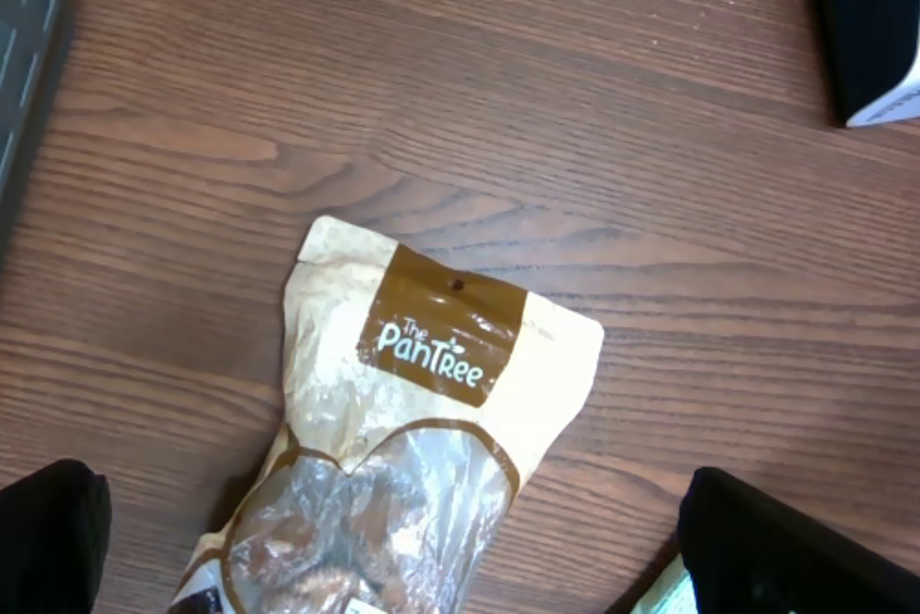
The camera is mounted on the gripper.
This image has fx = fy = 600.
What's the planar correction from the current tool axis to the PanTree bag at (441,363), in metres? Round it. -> right by 0.03 m, then down by 0.08 m
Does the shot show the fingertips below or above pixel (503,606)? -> above
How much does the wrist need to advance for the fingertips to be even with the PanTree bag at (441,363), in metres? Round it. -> 0.16 m
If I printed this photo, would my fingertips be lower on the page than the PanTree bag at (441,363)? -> yes
